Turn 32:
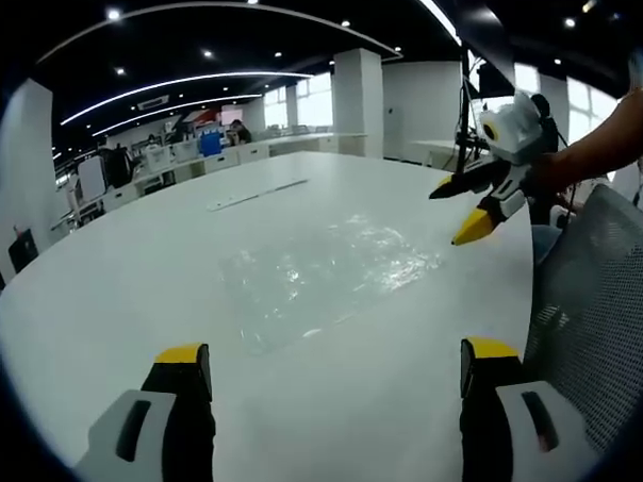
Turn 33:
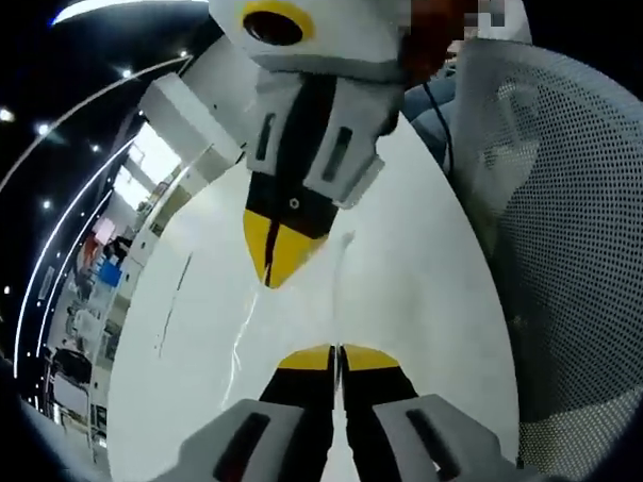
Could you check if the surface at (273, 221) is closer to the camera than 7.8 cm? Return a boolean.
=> false
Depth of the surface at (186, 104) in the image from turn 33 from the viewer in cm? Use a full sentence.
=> The surface at (186, 104) in the image from turn 33 appears at a camera distance of 286.2 cm.
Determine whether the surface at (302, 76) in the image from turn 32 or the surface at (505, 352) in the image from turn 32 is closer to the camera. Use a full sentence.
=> Comparing the surface at (302, 76) in the image from turn 32 and the surface at (505, 352) in the image from turn 32, the smaller distance from the camera belongs to the surface at (505, 352) in the image from turn 32.
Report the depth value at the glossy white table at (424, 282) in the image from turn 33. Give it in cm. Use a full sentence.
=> The range from the camera to the glossy white table at (424, 282) in the image from turn 33 is 19.0 cm.
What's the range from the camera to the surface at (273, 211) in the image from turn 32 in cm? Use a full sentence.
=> The depth of the surface at (273, 211) in the image from turn 32 is 45.2 cm.
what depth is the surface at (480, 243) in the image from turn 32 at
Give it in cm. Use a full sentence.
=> The surface at (480, 243) in the image from turn 32 sits 29.2 cm from the camera.
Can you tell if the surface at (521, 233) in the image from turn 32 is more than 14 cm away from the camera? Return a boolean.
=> true
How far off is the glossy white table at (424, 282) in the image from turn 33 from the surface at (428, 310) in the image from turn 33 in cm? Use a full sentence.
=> The vector from the surface at (428, 310) in the image from turn 33 to the glossy white table at (424, 282) in the image from turn 33 has a length of 2.8 cm.
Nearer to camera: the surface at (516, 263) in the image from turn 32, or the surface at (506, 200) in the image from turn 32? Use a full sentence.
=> Of the surface at (516, 263) in the image from turn 32 and the surface at (506, 200) in the image from turn 32, nearest the camera position is the surface at (506, 200) in the image from turn 32.
